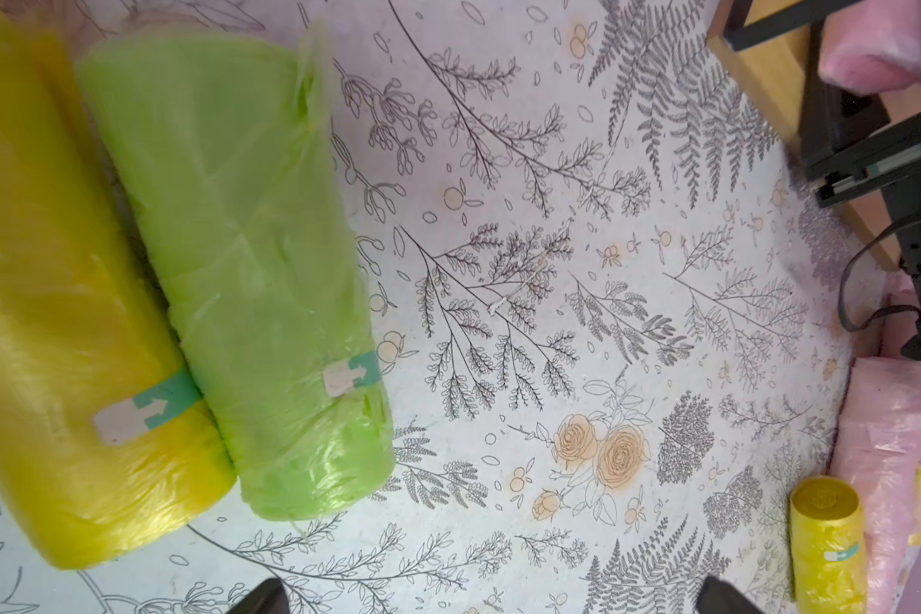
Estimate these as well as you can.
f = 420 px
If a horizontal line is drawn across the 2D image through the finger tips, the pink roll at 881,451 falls above it.
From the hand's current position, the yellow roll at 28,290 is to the left.
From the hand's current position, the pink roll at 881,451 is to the right.
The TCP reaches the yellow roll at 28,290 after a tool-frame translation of 111 millimetres left, 56 millimetres up and 33 millimetres forward.
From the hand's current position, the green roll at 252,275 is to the left.
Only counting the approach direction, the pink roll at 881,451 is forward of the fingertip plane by 216 millimetres.
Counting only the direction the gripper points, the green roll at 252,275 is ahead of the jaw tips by 51 millimetres.
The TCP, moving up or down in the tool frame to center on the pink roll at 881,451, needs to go 137 millimetres down.
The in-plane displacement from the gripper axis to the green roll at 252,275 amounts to 68 millimetres left and 54 millimetres up.
